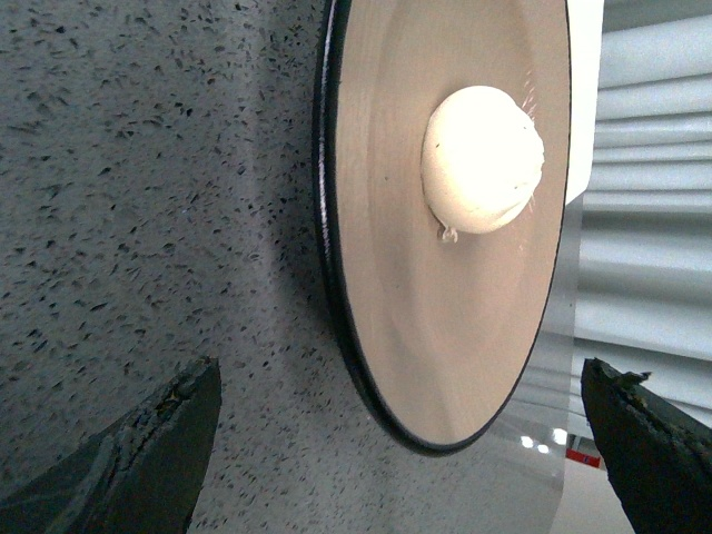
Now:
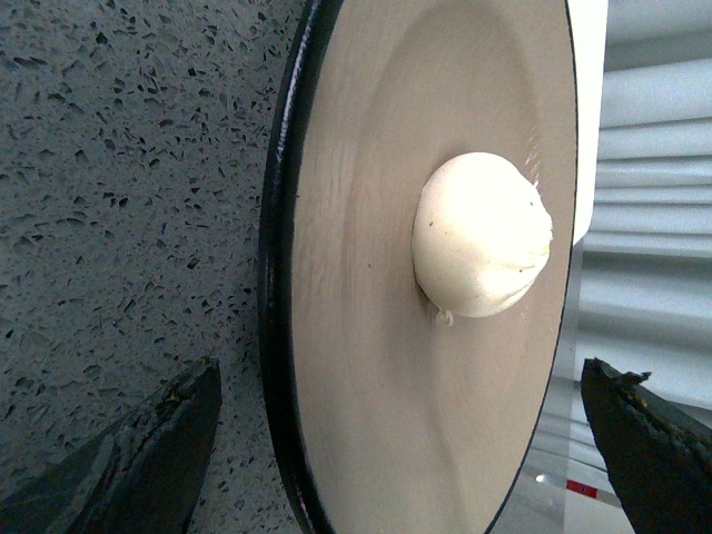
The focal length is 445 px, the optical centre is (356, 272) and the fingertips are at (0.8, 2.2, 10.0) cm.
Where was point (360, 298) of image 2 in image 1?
[377, 207]
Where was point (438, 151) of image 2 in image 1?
[444, 86]
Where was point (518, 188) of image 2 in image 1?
[513, 115]
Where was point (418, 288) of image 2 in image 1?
[427, 206]
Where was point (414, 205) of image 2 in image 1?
[422, 133]
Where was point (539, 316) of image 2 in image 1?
[535, 250]
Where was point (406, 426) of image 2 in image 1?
[416, 326]
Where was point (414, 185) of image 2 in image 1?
[422, 115]
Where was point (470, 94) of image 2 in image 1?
[470, 37]
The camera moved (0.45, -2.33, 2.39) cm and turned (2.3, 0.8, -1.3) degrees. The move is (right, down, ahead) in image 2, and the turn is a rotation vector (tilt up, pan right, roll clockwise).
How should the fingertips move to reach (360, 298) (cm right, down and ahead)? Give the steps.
Match in image 1: (377, 207)
Lens distortion: small
Without the rotation = (377, 207) rotated by (-2.3, -0.8, 1.3) degrees = (372, 226)
Parallax in y = 226 − 298 = -72 px
Pixels from centre = 226 − 272 = -46 px
Depth = (focal length × move down − pixels from centre × move ahead) ÷ parallax = (445 × (-2.33) − (-46) × 2.39) ÷ (-72) = (-1036.85 − (-109.94)) ÷ (-72) = -926.91 ÷ (-72) = 12.9 cm
Right of the camera = (x − centre x) × depth ÷ focal length = (360 − 356) × 12.9 ÷ 445 = 0.1 cm
Down from the camera = (y − centre y) × depth ÷ focal length = (298 − 272) × 12.9 ÷ 445 = 0.8 cm
From the fingertips = (right, down, depth) − fingertips = (0.1, 0.8, 12.9) − (0.8, 2.2, 10.0) = (-0.7, -1.4, 2.9) cm
Between the fingers? no
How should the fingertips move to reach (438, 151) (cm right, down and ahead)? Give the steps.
Match in image 1: (444, 86)
Lens distortion: small
Without the rotation = (444, 86) rotated by (-2.3, -0.8, 1.3) degrees = (440, 109)
Parallax in y = 109 − 151 = -42 px
Pixels from centre = 109 − 272 = -163 px
Depth = (focal length × move down − pixels from centre × move ahead) ÷ parallax = (445 × (-2.33) − (-163) × 2.39) ÷ (-42) = (-1036.85 − (-389.57)) ÷ (-42) = -647.28 ÷ (-42) = 15.4 cm
Right of the camera = (x − centre x) × depth ÷ focal length = (438 − 356) × 15.4 ÷ 445 = 2.8 cm
Down from the camera = (y − centre y) × depth ÷ focal length = (151 − 272) × 15.4 ÷ 445 = -4.2 cm
From the fingertips = (right, down, depth) − fingertips = (2.8, -4.2, 15.4) − (0.8, 2.2, 10.0) = (2.0, -6.4, 5.4) cm
Between the fingers? no
